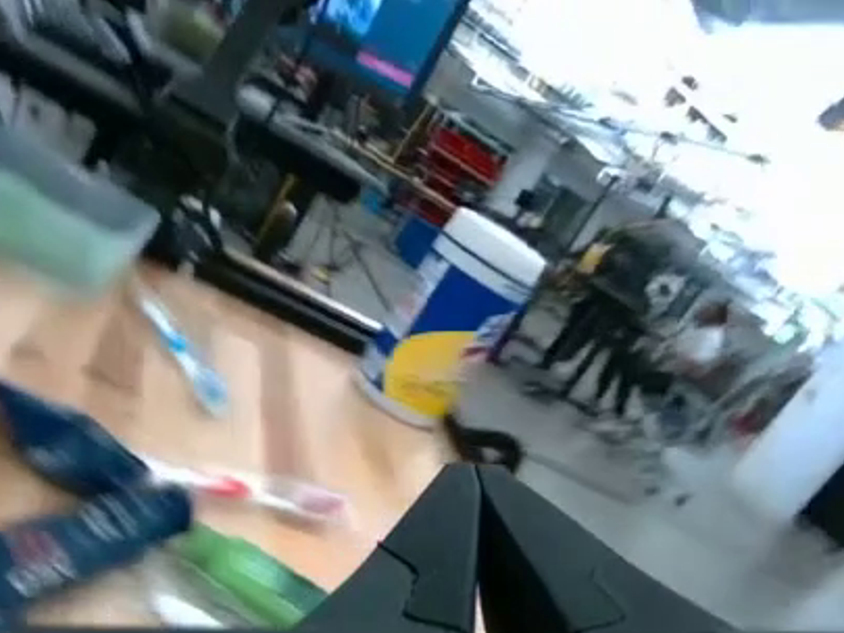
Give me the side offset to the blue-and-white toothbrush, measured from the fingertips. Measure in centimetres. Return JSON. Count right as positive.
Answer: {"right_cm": -16.2}
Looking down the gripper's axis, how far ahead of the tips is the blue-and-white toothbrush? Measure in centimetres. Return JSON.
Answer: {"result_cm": 37.5}
